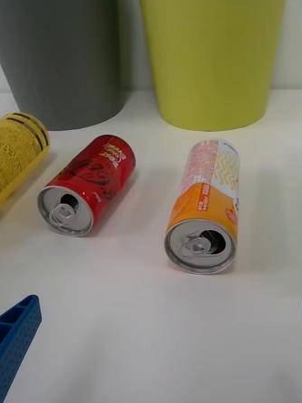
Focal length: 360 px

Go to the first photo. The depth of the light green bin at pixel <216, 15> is 377 millimetres.
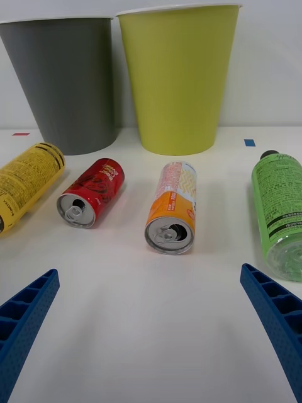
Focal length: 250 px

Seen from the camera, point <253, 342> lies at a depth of 191 millimetres.
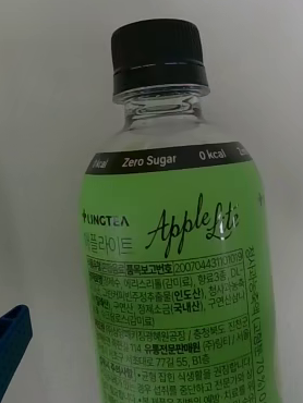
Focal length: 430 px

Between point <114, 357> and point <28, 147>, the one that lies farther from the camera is point <28, 147>.
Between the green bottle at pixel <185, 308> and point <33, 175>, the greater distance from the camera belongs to point <33, 175>.
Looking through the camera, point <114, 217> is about 122 millimetres away.
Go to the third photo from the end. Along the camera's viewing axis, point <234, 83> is 431 millimetres out.
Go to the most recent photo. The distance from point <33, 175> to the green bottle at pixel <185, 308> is 92 millimetres.
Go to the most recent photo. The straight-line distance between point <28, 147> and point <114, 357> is 91 millimetres.
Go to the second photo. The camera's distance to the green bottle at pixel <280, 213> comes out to 228 millimetres.
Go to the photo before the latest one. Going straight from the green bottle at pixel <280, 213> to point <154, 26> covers 306 millimetres.
